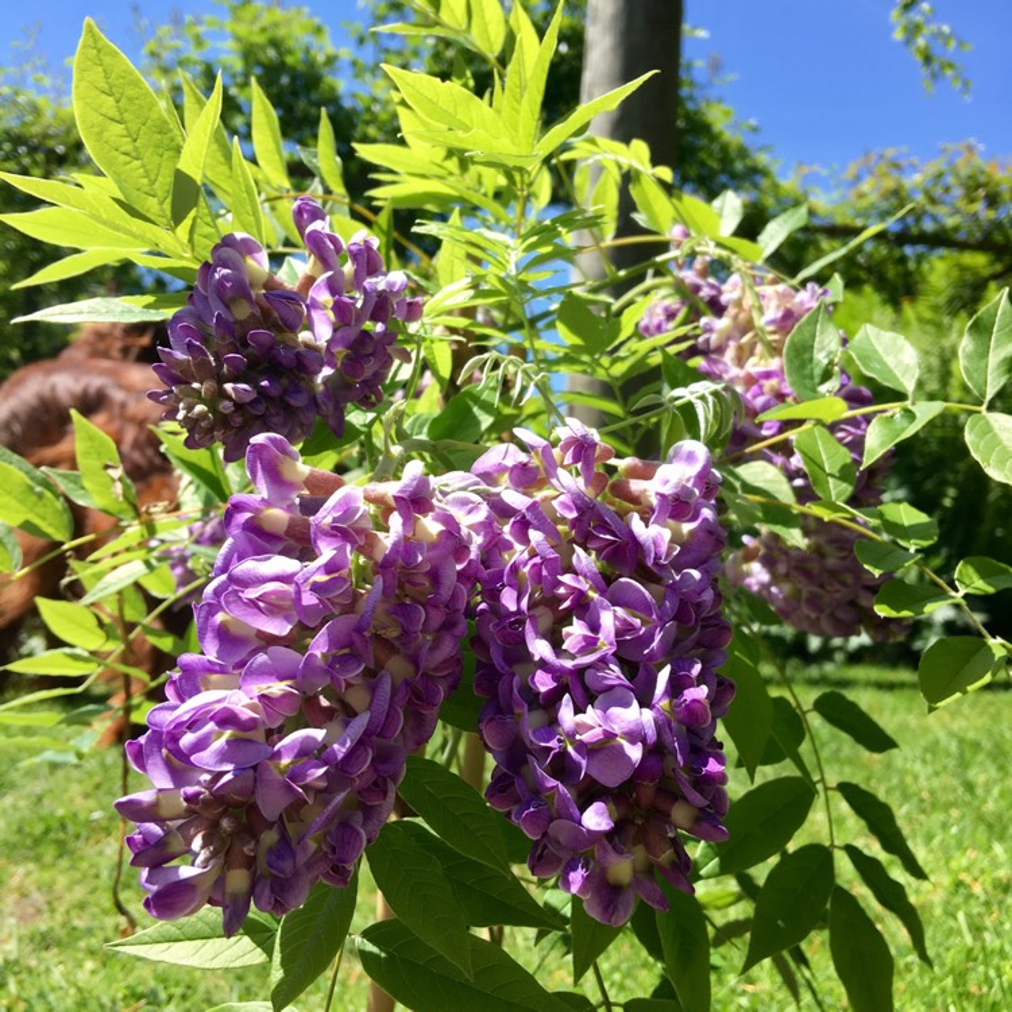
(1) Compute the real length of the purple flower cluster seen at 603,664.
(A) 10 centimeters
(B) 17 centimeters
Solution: A
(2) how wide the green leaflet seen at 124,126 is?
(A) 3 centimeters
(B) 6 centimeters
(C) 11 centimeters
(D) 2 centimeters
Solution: D
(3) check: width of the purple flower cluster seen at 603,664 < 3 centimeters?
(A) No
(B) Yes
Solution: A
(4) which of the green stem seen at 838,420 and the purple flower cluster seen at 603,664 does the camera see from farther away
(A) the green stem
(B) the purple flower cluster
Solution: A
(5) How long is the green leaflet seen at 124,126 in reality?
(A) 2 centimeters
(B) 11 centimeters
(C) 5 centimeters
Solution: C
